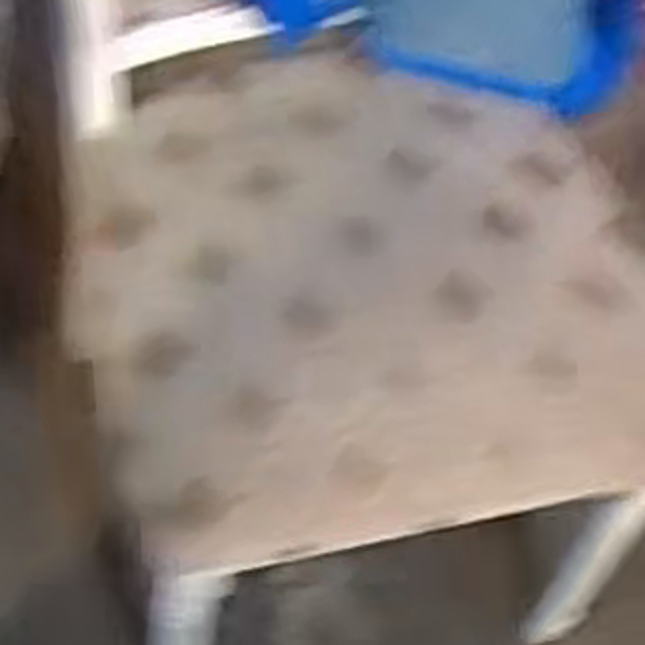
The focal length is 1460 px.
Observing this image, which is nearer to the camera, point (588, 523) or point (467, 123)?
point (467, 123)

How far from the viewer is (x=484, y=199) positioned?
4.269 ft

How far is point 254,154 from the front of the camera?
1.270 metres

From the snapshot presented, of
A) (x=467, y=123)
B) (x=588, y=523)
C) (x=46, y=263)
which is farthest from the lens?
(x=46, y=263)

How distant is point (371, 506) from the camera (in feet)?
3.608

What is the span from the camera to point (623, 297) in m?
1.209

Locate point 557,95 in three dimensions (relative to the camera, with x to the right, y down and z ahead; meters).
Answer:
(0.212, -0.206, 1.368)

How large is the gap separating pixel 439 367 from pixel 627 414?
0.493 feet

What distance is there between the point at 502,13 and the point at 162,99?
0.298 m

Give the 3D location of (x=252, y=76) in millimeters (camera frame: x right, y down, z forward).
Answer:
(-63, -217, 1308)

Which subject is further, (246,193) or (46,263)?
(46,263)

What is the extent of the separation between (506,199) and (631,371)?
20.9cm

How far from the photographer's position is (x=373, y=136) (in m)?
1.254

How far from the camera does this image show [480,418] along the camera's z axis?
113.1 cm

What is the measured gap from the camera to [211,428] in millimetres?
1111

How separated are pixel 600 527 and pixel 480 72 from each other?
0.476 meters

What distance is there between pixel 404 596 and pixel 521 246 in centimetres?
51.3

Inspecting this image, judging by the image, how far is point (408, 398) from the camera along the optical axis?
1.116 meters

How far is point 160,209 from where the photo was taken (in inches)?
49.97

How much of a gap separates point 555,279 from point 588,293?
3.4 centimetres

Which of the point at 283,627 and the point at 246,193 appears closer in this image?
the point at 246,193

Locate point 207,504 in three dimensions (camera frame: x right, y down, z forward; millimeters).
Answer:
(-88, 140, 1110)

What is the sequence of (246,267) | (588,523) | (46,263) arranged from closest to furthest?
(246,267) → (588,523) → (46,263)
